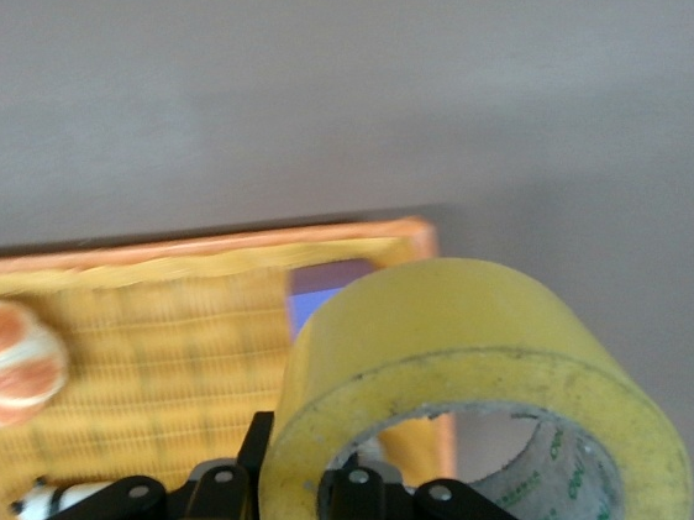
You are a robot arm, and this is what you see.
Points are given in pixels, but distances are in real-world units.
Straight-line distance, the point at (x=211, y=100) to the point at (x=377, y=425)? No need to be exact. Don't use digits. Twenty-nine centimetres
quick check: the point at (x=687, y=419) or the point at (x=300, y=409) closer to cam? The point at (x=300, y=409)
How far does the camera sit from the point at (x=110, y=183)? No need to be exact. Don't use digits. Thirty-five centimetres
